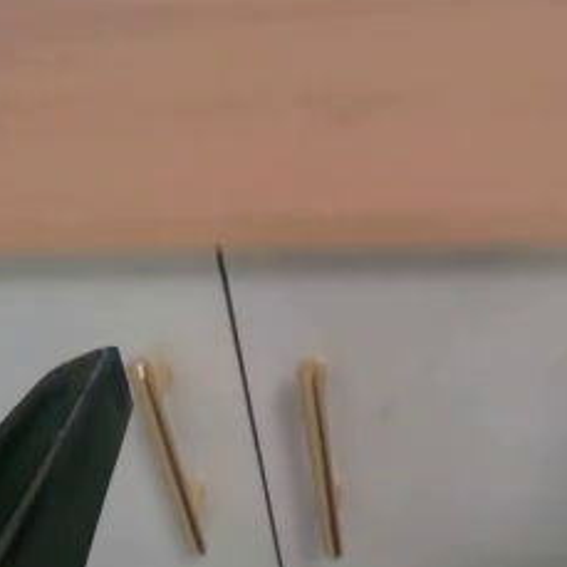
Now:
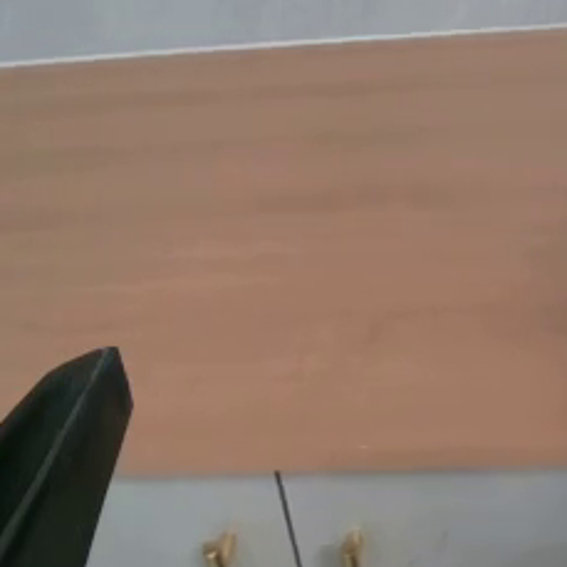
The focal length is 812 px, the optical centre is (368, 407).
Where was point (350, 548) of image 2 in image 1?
[311, 373]
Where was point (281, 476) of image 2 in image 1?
[224, 261]
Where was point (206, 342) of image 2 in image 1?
[144, 117]
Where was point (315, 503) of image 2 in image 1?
[267, 300]
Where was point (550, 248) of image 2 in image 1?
[562, 45]
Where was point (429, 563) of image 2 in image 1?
[407, 400]
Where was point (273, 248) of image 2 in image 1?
[235, 43]
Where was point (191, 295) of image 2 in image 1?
[132, 80]
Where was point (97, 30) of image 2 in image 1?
out of view
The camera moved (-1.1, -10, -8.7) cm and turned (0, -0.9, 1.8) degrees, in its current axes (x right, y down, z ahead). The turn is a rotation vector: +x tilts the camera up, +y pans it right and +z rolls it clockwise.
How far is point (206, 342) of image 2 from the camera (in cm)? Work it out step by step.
Match in image 1: (144, 117)
Lens distortion: small
Corrected for the turn = (144, 117) rotated by (0, 0.9, -1.8) degrees = (149, 125)
Disparity in y = 125 - 342 = -217 px
Pixels from centre = 125 - 407 = -282 px
Depth = (focal length · move down - pixels from centre · move ahead) / disparity = (812 · (-10) - (-282) · (-8.7)) / (-217) = (-8120 - 2453.4) / (-217) = -10573.4 / (-217) = 48.7 cm
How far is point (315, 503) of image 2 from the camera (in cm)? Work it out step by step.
Match in image 1: (267, 300)
Lens distortion: small
Corrected for the turn = (267, 300) rotated by (0, 0.9, -1.8) degrees = (277, 303)
Disparity in y = 303 - 503 = -200 px
Pixels from centre = 303 - 407 = -104 px
Depth = (focal length · move down - pixels from centre · move ahead) / disparity = (812 · (-10) - (-104) · (-8.7)) / (-200) = (-8120 - 904.8) / (-200) = -9024.8 / (-200) = 45.1 cm
